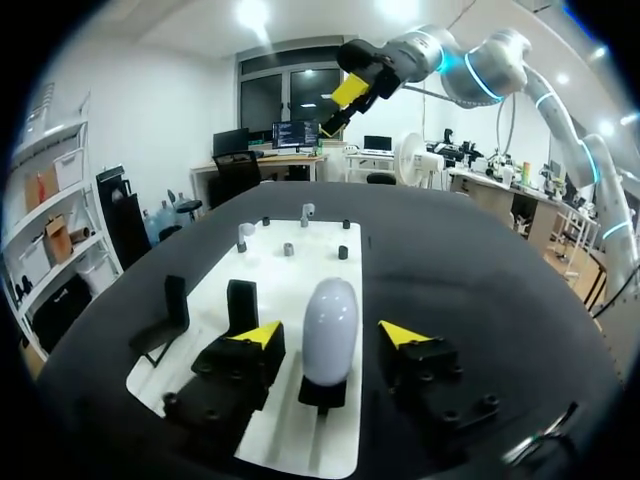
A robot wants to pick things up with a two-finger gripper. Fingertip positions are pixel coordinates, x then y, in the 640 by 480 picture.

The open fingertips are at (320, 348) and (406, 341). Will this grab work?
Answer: No

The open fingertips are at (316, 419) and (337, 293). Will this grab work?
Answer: Yes

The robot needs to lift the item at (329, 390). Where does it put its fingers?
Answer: [[283, 348], [378, 357]]

